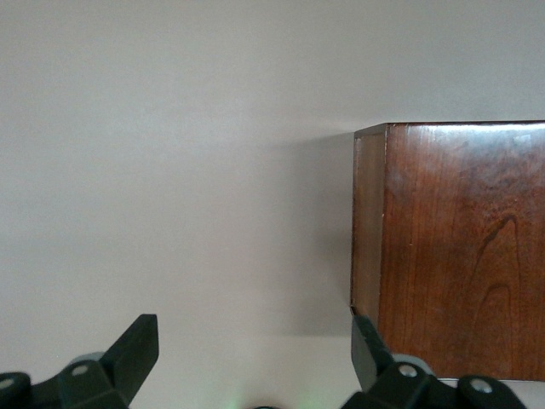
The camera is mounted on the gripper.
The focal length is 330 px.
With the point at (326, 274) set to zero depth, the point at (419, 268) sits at -0.225 metres.
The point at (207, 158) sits 0.619 metres from the camera.
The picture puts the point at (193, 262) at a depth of 0.655 metres.
